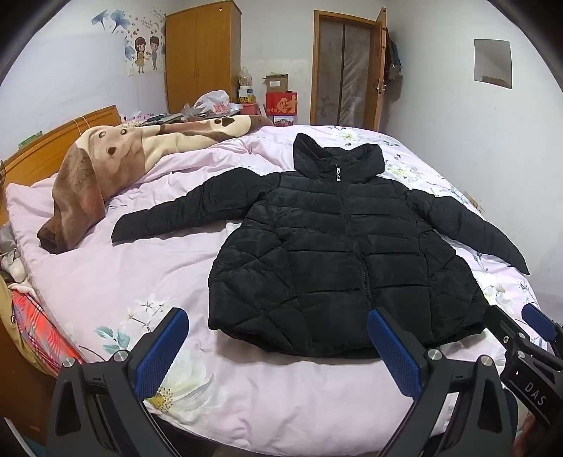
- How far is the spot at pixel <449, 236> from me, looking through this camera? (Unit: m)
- 0.42 meters from the camera.
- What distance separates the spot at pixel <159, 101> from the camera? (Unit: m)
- Approximately 1.76 meters.
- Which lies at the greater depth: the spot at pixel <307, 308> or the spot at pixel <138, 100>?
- The spot at pixel <138, 100> is the farther one.
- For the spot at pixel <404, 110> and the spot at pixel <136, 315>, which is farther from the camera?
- The spot at pixel <404, 110> is farther.
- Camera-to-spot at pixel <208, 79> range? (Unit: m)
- Its depth is about 1.78 meters.
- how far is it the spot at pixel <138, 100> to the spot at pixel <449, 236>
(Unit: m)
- 2.46 meters
